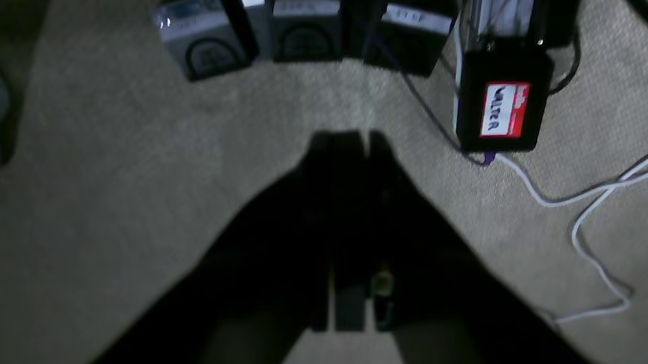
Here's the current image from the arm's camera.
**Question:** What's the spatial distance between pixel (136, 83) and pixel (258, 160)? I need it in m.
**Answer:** 0.199 m

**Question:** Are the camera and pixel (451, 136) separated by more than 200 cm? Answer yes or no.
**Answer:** No

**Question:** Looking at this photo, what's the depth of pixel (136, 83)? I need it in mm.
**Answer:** 643 mm

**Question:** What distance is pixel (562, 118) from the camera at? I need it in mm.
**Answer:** 678 mm

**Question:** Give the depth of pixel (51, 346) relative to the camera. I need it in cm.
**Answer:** 101.9 cm

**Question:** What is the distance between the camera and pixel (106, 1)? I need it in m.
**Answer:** 0.573 m

